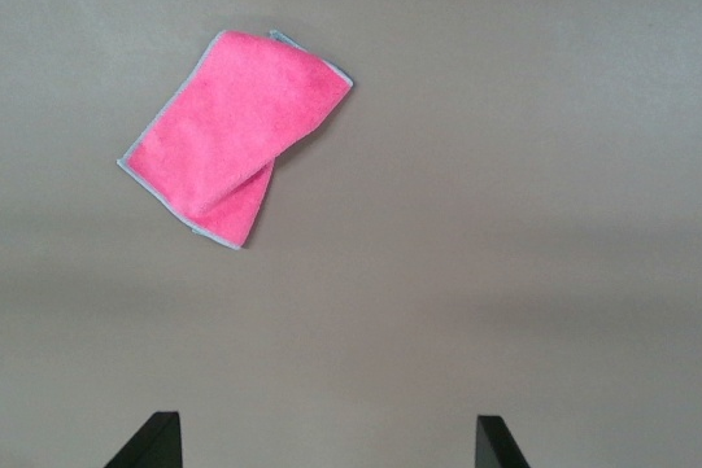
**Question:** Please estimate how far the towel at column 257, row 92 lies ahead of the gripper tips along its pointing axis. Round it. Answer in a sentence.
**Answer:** Along the gripper's pointing direction, the towel at column 257, row 92 lies ahead of the fingertips by 38 centimetres.

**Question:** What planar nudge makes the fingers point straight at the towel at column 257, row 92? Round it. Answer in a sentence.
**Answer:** Lining the jaws up with the towel at column 257, row 92 requires a translation of 10 centimetres left and 17 centimetres up.

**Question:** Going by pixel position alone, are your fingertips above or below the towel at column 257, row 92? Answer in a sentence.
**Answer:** The fingertips appear below the towel at column 257, row 92 in the camera image.

